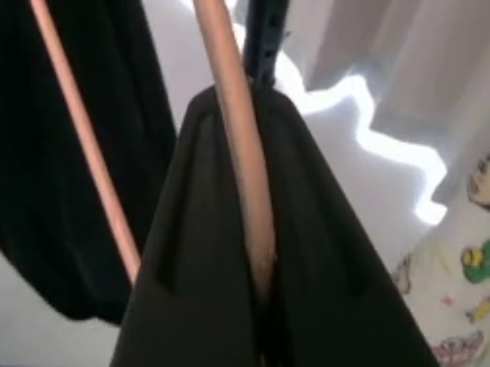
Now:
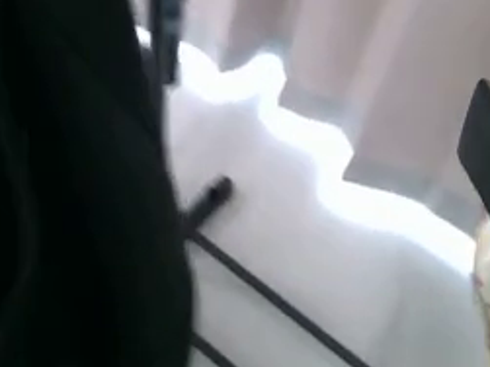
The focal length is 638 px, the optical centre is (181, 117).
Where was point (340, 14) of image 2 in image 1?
[439, 48]
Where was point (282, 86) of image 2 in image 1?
[373, 110]
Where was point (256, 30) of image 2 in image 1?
[347, 51]
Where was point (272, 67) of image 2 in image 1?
[361, 88]
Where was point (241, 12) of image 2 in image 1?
[337, 33]
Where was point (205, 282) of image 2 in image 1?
hidden
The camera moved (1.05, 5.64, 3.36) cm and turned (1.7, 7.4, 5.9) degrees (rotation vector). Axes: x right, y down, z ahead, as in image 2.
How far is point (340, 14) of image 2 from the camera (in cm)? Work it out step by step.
In image 1: (439, 48)
Lens distortion: small
Corrected for the turn = (439, 48) rotated by (-1.7, -7.4, -5.9) degrees = (340, 49)
Disparity in y = 49 - 14 = 35 px
Pixels from centre = 49 - 117 = -68 px
Depth = (focal length * move down - pixels from centre * move ahead) / disparity = (638 * 5.64 - (-68) * 3.36) / 35 = (3598.32 - (-228.48)) / 35 = 3826.8 / 35 = 109.3 cm
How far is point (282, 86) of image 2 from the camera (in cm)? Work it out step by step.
In image 1: (373, 110)
Lens distortion: small
Corrected for the turn = (373, 110) rotated by (-1.7, -7.4, -5.9) degrees = (285, 114)
Disparity in y = 114 - 86 = 28 px
Pixels from centre = 114 - 117 = -3 px
Depth = (focal length * move down - pixels from centre * move ahead) / disparity = (638 * 5.64 - (-3) * 3.36) / 28 = (3598.32 - (-10.08)) / 28 = 3608.4 / 28 = 128.9 cm
